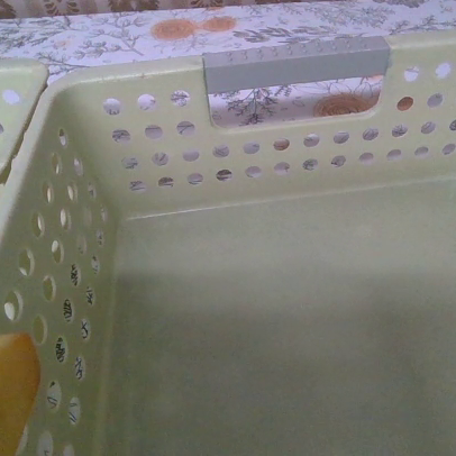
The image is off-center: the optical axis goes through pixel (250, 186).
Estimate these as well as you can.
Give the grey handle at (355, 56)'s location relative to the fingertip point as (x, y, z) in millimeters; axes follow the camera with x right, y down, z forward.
[43, -91, 93]
